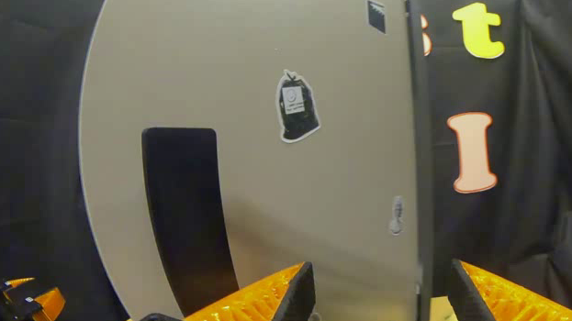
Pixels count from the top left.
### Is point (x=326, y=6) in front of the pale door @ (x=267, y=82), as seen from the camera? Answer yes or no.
No.

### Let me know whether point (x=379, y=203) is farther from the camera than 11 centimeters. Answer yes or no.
Yes.

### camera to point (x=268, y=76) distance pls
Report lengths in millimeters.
Looks like 171 millimeters.

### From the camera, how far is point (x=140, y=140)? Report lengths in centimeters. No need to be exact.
Roughly 12 centimeters from the viewpoint.

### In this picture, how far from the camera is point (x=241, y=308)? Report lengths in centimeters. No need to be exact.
I'd estimate 11 centimeters.

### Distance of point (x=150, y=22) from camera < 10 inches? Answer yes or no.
Yes.

